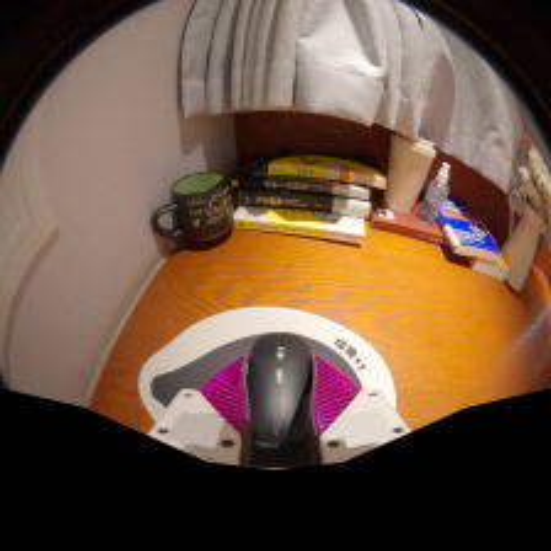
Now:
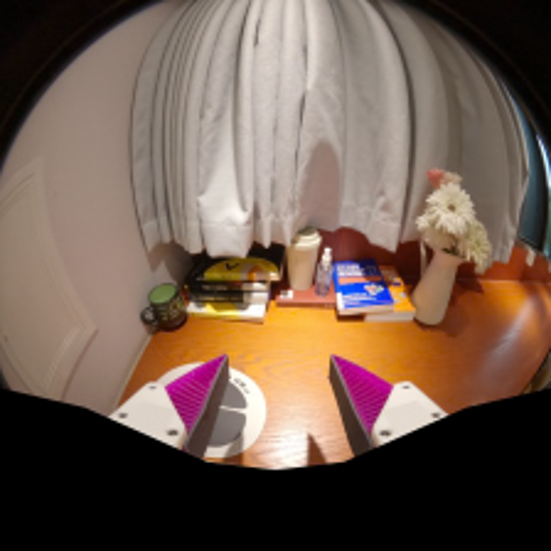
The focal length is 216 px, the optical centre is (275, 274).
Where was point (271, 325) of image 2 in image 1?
[374, 253]
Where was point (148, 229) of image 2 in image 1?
[191, 89]
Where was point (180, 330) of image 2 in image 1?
[219, 250]
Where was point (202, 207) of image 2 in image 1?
[305, 48]
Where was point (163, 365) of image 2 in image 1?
[185, 310]
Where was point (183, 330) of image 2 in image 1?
[223, 250]
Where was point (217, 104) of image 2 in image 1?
out of view
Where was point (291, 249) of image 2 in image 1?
[408, 149]
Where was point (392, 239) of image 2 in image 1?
[505, 177]
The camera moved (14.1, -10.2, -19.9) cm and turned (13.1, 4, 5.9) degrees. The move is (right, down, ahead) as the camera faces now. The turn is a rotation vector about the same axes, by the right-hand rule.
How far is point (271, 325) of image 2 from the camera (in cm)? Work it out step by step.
In image 1: (374, 253)
Lens distortion: too large to triangulate
Estimated depth ≈ 52.4 cm
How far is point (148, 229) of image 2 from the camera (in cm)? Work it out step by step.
In image 1: (191, 89)
Lens distortion: too large to triangulate
Estimated depth ≈ 45.1 cm
